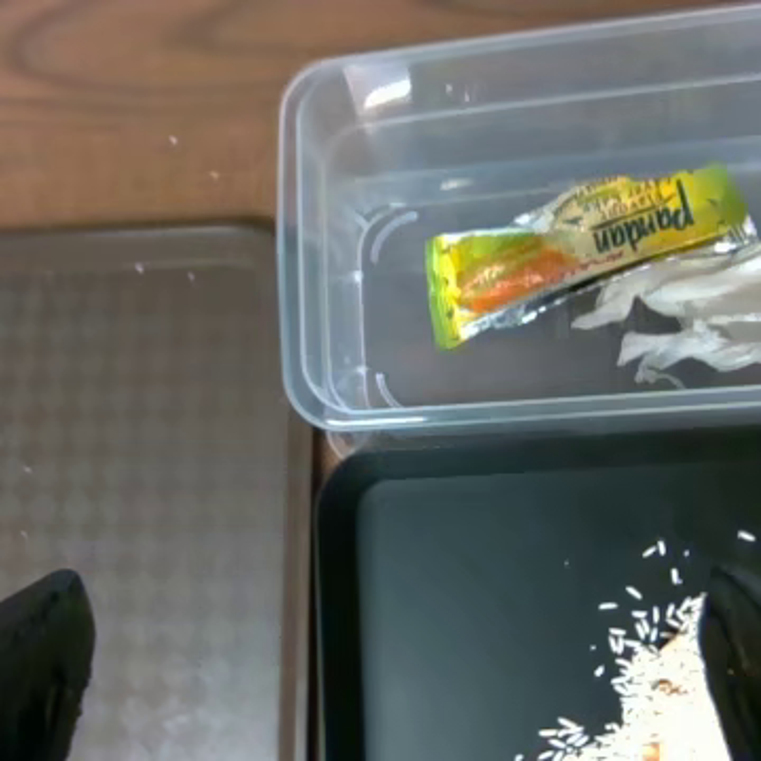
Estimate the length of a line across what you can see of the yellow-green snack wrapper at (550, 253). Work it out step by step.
Physical size ≈ 13.3 cm
Endpoints: (429, 296), (737, 189)
Size in the image = √((737 − 429)² + (296 − 189)²) = 326 px
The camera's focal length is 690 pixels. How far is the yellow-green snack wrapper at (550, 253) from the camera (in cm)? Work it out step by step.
Depth = focal length × physical size / size in the image = 690 × 13.3 / 326 = 28.2 cm
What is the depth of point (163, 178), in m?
0.354
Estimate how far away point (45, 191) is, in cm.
36.1
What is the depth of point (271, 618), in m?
0.298
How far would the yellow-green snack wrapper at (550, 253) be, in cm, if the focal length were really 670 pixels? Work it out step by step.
Depth = focal length × physical size / size in the image = 670 × 13.3 / 326 = 27.3 cm
